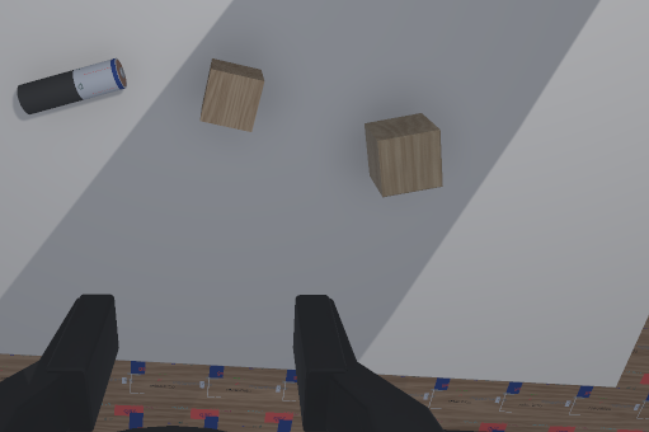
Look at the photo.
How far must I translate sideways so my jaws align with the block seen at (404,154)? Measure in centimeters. My estimate is 11.9 centimeters right.
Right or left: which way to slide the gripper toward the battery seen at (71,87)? Left, judging by the image.
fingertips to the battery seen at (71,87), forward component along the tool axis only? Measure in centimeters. Around 24.8 centimeters to go.
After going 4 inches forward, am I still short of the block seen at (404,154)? Yes.
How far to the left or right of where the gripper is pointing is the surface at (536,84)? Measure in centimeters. Estimate: 22.2 centimeters right.
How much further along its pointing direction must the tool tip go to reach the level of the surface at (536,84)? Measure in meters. 0.280 meters forward.
